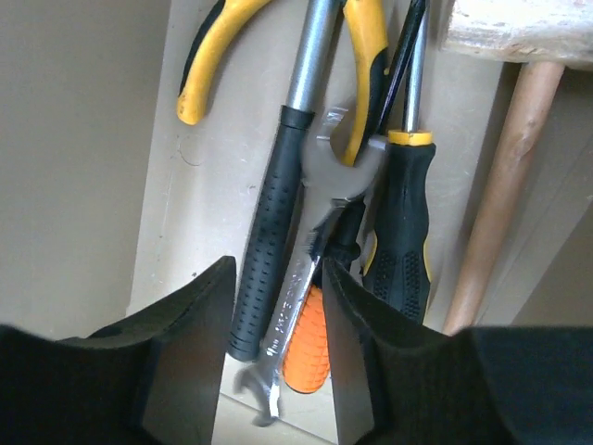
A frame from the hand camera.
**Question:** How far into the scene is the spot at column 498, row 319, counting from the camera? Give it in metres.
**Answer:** Roughly 0.166 m from the viewpoint.

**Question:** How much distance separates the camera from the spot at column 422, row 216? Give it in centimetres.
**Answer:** Close to 14.3 cm.

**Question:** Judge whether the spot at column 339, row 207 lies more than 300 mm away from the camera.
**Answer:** No.

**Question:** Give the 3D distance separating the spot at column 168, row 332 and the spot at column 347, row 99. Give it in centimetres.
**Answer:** approx 11.9 cm

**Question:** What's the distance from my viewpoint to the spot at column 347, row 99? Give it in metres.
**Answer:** Looks like 0.154 m.

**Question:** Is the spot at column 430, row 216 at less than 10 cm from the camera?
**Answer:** No.

